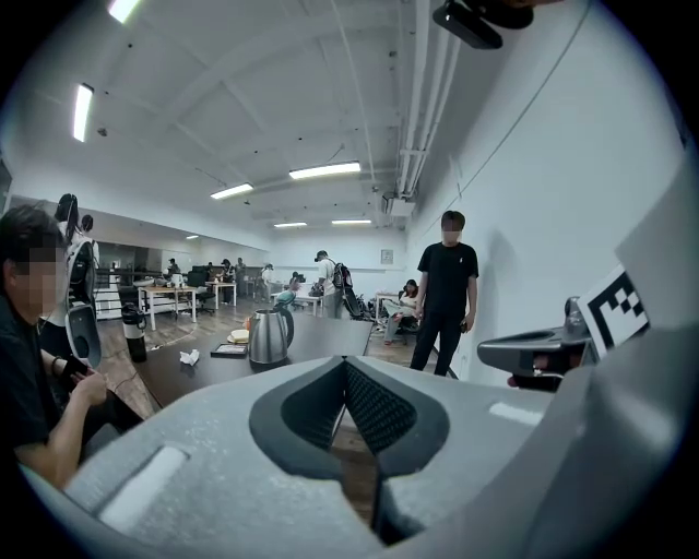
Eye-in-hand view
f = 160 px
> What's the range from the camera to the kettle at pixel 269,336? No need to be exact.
52 centimetres
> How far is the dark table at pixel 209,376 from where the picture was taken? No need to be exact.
38 centimetres
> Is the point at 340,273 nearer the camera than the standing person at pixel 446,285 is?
no
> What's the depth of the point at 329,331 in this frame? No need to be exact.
86 centimetres
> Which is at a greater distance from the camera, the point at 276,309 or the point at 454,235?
the point at 454,235
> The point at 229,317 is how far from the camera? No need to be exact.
338 centimetres
